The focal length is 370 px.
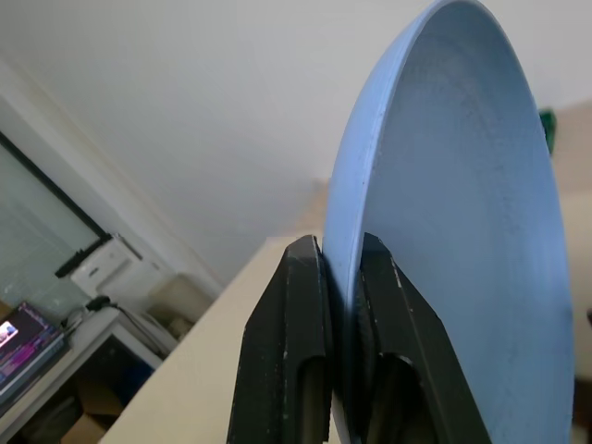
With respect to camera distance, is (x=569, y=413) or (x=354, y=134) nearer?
(x=354, y=134)

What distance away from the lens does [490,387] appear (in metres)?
0.167

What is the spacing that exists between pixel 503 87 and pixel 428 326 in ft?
0.500

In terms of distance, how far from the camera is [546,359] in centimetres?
17.7

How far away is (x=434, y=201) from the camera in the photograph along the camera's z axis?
0.484 ft

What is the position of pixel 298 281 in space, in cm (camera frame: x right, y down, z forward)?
(0.1, 1.1, 6.9)

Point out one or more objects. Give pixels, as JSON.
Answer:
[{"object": "blue plate", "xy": [462, 232]}]

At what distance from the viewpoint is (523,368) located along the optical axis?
0.178 m

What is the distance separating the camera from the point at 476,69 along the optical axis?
15.5 centimetres

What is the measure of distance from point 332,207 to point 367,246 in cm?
1.1

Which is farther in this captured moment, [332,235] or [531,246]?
[531,246]

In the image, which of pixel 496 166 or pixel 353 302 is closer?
pixel 353 302

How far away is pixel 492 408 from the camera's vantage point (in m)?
0.161

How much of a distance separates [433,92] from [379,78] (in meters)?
0.065

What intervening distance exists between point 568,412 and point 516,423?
0.022 meters

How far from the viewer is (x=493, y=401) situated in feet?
0.536

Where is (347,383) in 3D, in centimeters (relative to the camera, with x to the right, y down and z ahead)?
(1.0, 3.0, 6.7)

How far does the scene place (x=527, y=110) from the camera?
17.9 centimetres
